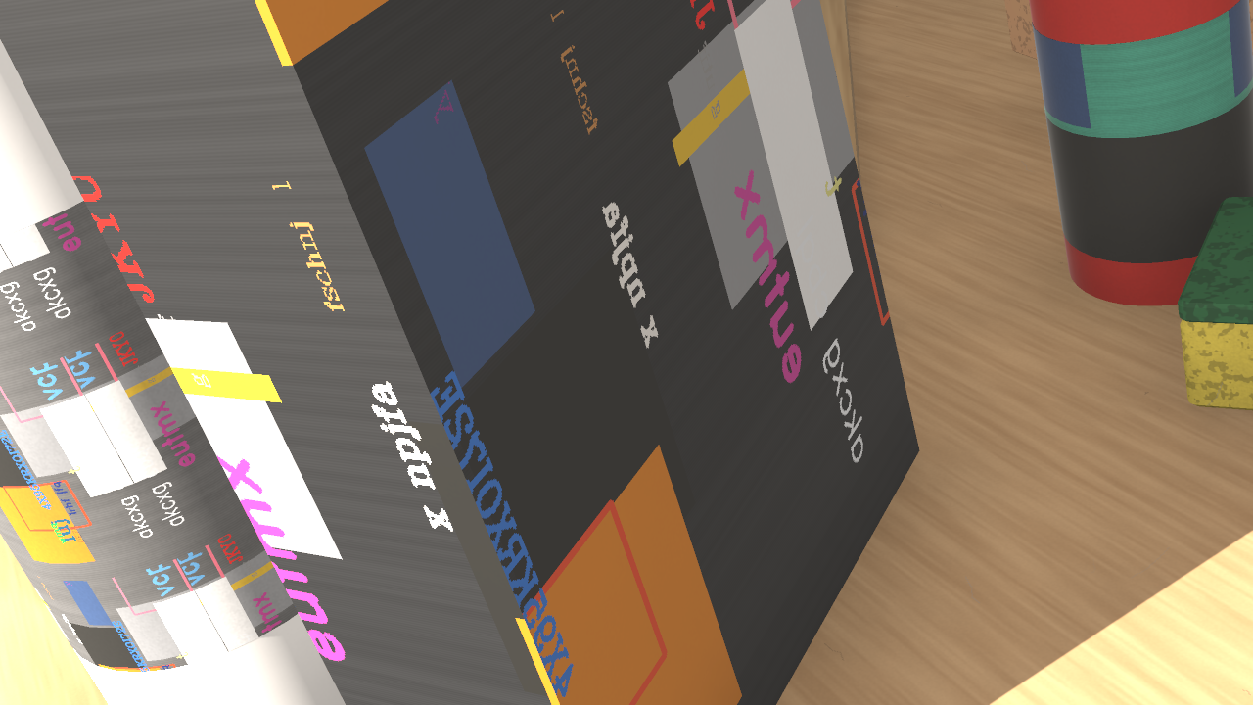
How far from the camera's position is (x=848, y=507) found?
37.1 cm

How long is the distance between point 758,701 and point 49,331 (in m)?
0.17

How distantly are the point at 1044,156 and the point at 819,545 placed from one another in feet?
0.79

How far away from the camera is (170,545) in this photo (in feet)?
1.11

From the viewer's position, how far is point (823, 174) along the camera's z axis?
350 millimetres

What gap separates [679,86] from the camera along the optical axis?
294 mm

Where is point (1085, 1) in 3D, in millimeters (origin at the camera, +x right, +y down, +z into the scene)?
(124, -95, 396)

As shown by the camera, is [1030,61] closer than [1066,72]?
No

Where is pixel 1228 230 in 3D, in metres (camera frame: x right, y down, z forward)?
(0.164, -0.033, 0.398)

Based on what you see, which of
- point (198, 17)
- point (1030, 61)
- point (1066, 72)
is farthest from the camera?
point (1030, 61)

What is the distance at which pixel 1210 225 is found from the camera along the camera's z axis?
423 millimetres

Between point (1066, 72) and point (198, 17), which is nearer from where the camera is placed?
point (198, 17)

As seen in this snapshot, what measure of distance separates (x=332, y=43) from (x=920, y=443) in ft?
0.81

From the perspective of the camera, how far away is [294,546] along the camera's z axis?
11.17 inches

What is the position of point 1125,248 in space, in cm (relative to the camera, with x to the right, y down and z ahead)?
(14.7, -3.1, 43.2)

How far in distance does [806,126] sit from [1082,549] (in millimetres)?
124

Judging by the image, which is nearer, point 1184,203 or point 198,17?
point 198,17

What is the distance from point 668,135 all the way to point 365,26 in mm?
87

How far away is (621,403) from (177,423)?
0.11 m

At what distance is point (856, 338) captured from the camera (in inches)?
14.57

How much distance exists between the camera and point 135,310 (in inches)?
12.39

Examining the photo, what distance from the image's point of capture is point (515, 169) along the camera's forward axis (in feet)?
0.82

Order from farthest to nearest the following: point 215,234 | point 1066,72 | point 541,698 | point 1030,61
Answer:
point 1030,61
point 1066,72
point 541,698
point 215,234
